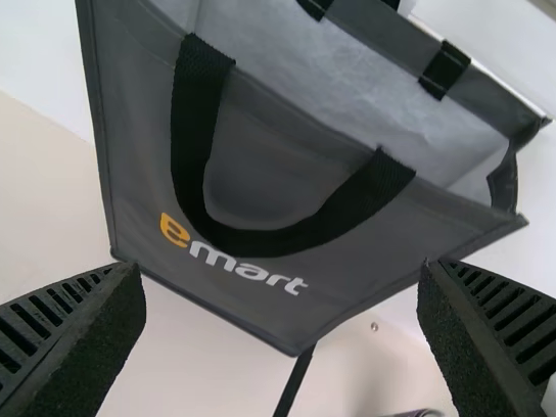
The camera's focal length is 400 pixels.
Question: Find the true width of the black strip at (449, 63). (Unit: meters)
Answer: 0.026 m

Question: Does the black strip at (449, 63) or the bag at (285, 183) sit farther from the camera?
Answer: the black strip

